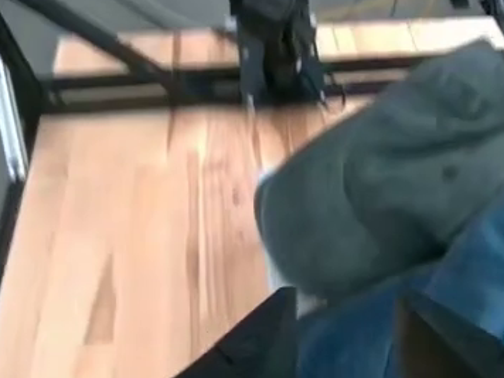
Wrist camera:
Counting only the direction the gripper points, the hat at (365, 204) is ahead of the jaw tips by 8 in.
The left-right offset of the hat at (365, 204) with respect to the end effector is 1 in to the right.
